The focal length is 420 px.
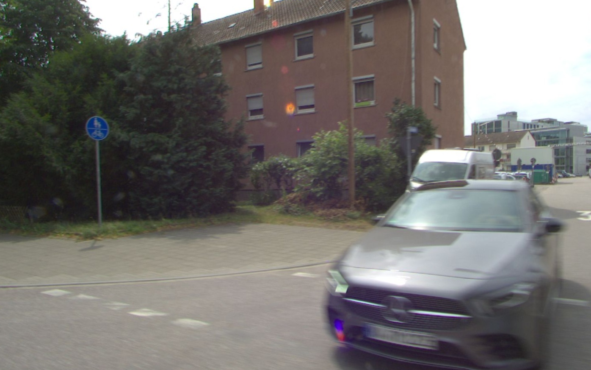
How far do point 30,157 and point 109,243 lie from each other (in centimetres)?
657

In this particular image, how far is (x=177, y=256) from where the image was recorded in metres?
8.65

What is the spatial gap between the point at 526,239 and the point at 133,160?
12578 mm

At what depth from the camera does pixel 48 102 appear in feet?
45.2

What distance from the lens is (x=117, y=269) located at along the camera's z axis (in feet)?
25.2

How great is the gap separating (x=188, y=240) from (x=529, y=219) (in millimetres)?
8355

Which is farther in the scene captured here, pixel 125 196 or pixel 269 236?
pixel 125 196

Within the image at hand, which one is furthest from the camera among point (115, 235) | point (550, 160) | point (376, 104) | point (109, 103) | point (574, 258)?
point (550, 160)

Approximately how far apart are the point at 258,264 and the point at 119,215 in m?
8.88

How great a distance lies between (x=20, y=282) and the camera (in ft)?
22.7

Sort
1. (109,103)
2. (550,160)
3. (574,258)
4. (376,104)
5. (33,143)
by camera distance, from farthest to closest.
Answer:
1. (550,160)
2. (376,104)
3. (109,103)
4. (33,143)
5. (574,258)

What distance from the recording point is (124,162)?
13.7 m

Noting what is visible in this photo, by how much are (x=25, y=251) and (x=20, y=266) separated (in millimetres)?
1587

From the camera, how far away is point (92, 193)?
14.3 metres

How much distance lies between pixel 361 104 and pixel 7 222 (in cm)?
1495

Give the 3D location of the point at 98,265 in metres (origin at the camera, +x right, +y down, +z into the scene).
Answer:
(-3.72, 1.46, 7.97)

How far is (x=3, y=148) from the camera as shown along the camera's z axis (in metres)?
14.2

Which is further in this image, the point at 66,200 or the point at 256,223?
the point at 66,200

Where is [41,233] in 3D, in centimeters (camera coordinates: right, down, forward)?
(-711, 130, 1187)

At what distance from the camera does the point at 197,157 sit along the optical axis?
13907 millimetres

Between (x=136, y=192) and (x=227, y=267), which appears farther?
(x=136, y=192)

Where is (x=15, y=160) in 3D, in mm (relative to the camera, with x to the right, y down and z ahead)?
(-9474, -792, 14418)

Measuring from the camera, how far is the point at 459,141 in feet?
82.1
